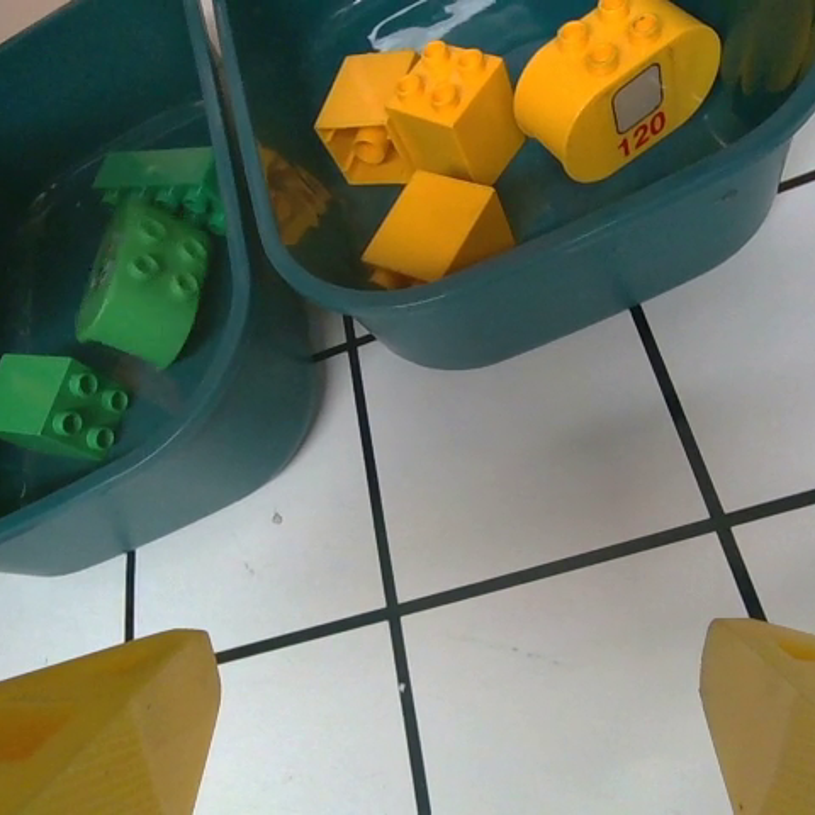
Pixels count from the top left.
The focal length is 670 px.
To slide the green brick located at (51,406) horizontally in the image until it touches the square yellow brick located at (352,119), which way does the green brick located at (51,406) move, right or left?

right

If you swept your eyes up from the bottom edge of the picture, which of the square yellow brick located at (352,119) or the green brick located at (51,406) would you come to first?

the green brick

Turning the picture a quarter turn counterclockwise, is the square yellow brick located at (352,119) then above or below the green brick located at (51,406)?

above

